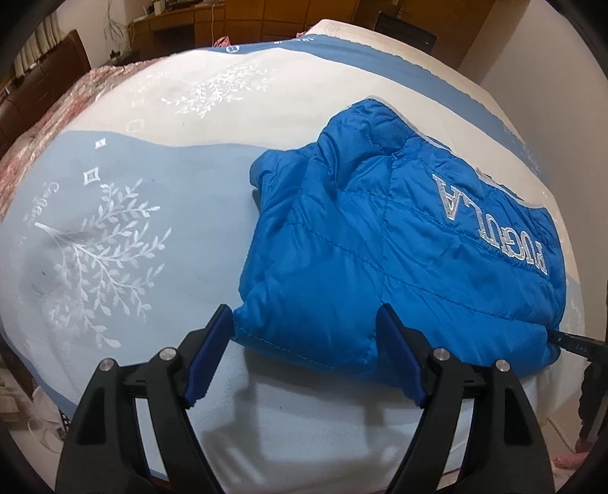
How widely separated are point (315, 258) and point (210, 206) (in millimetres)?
137

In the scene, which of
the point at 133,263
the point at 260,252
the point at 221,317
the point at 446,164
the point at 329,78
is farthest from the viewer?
the point at 329,78

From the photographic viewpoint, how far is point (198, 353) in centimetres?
7.3

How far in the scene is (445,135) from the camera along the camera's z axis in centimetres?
33.7

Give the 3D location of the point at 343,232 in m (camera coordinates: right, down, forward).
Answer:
(0.023, -0.012, 0.143)

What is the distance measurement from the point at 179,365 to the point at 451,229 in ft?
0.673

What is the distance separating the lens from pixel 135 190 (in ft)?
0.665

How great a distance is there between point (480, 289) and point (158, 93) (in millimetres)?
514

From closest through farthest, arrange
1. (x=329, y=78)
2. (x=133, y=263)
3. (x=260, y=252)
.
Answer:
(x=260, y=252) < (x=133, y=263) < (x=329, y=78)

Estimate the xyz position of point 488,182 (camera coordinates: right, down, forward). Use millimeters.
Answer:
(266, -101, 253)

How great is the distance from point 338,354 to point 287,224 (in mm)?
81

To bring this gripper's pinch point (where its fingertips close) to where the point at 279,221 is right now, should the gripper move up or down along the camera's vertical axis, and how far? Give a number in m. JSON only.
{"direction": "up", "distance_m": 0.053}

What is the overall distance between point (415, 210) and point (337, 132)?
0.096 metres

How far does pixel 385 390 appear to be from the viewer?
161 mm

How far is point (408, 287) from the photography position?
139 mm

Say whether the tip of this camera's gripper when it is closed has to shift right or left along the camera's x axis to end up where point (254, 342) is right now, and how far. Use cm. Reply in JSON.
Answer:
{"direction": "left", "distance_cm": 2.8}

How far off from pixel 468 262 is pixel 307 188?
0.467ft

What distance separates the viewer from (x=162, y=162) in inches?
8.87

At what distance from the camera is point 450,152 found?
0.231m

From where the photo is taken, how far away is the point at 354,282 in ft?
0.424

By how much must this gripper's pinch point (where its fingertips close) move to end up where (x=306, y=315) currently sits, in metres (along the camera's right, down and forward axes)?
(0.001, -0.002, -0.014)

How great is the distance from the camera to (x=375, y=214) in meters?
0.164

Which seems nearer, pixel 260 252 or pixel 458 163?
pixel 260 252

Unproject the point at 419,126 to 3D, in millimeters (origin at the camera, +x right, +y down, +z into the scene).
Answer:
(194, -215, 324)

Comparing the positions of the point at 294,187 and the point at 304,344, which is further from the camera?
the point at 294,187

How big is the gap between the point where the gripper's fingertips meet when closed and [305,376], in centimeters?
6.6

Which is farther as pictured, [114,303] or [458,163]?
[458,163]
